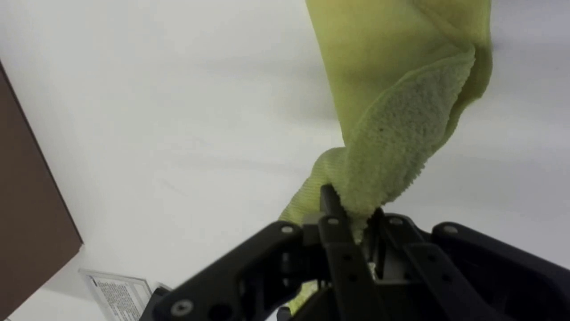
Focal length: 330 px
Which is at less depth: the point at [92, 22] or the point at [133, 307]? Tell me briefly. Closer: the point at [92, 22]
The point at [185, 217] is how far from the camera? Tell me briefly. Around 41 cm.
In terms of depth, which comes first from the camera: the point at [385, 29] or the point at [269, 115]? Tell me briefly. The point at [385, 29] is closer.
